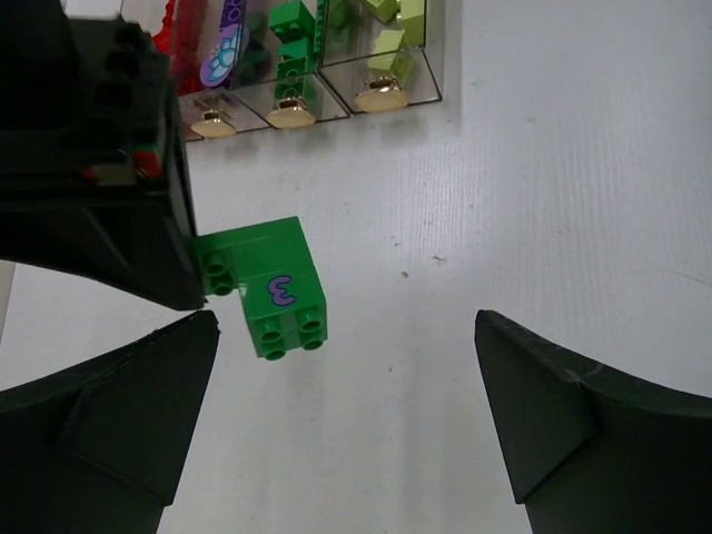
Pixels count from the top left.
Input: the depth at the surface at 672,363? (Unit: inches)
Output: 9.9 in
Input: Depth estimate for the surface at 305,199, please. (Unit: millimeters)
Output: 374 mm
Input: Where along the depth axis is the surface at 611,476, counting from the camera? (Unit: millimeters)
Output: 70 mm
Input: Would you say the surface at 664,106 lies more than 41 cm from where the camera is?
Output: No
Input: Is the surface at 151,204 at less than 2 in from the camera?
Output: No
